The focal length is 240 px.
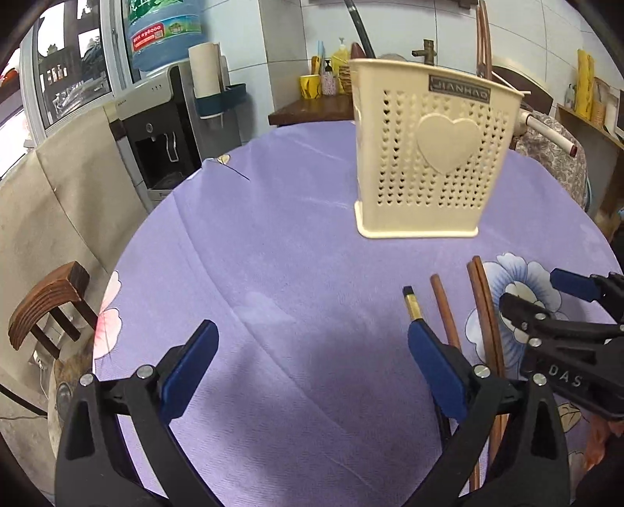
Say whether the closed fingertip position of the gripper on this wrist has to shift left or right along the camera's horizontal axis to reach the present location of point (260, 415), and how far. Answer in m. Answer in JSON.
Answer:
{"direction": "left", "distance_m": 0.031}

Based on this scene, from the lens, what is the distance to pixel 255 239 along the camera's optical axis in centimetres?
23.0

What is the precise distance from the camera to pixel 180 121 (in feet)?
1.716

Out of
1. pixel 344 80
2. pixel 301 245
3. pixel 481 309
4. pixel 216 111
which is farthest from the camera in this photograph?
pixel 344 80

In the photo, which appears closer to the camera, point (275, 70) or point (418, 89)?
point (418, 89)

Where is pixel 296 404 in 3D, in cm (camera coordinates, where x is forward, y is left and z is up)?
(12.3, 0.9, -9.1)

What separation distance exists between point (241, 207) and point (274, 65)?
686 mm

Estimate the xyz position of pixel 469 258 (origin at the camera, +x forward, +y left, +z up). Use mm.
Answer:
(188, -146, -6)

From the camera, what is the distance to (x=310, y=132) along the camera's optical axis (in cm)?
42.8

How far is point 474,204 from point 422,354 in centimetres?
16.3

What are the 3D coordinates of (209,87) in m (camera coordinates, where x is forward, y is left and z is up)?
(0.495, 0.279, 0.450)

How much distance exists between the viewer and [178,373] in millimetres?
69

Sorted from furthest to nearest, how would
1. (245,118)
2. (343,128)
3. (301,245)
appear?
(245,118)
(343,128)
(301,245)

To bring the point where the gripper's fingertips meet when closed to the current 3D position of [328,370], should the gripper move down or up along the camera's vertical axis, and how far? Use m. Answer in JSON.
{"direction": "down", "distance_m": 0.039}

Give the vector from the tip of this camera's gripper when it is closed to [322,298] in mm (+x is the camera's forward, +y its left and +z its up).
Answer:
(46, -8, 0)

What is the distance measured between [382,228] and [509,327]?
145 mm

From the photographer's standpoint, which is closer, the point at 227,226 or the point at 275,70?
the point at 227,226

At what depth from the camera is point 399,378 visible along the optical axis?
0.418ft

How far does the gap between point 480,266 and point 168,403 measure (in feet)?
0.761

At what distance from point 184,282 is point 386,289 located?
0.578 ft

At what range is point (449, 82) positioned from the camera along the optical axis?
0.109m

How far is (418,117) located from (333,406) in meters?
0.193

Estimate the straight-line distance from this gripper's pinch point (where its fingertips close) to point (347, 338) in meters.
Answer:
0.039

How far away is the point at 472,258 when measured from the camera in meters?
0.187

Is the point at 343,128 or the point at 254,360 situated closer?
the point at 254,360

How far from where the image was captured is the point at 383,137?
14.9 centimetres

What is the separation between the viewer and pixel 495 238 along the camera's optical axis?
199 millimetres
